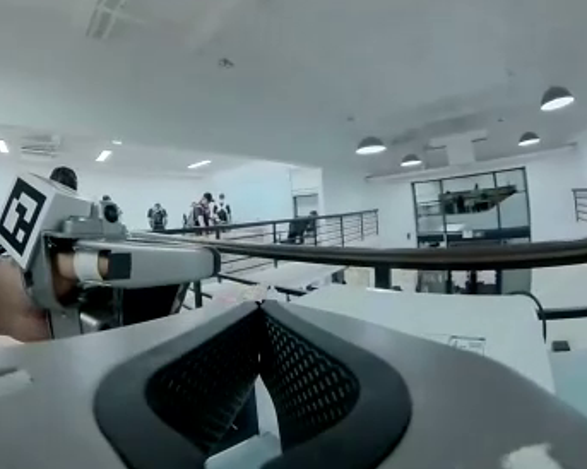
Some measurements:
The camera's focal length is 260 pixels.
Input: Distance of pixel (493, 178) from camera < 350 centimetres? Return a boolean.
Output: False
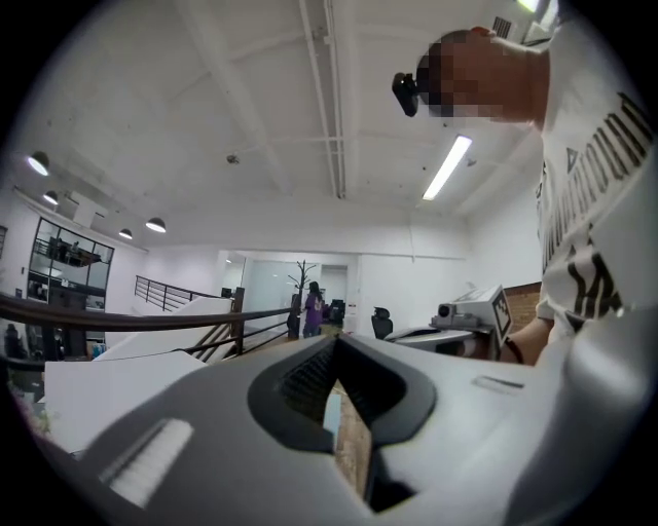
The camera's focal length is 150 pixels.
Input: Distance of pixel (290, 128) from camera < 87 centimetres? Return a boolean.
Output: False
